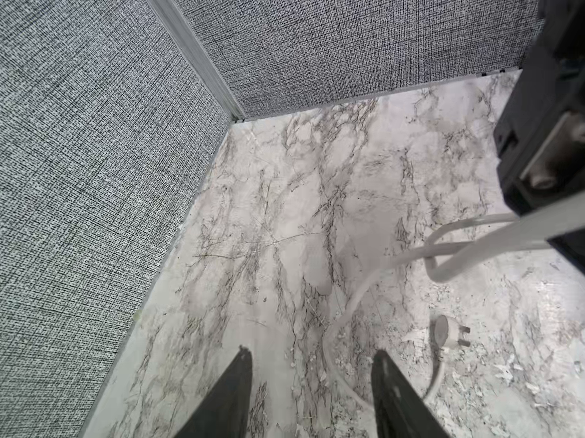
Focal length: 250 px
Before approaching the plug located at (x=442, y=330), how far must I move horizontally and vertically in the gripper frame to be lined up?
Right: 6.6 inches / down: 6.2 inches.
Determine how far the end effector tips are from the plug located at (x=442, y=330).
10.8 inches.
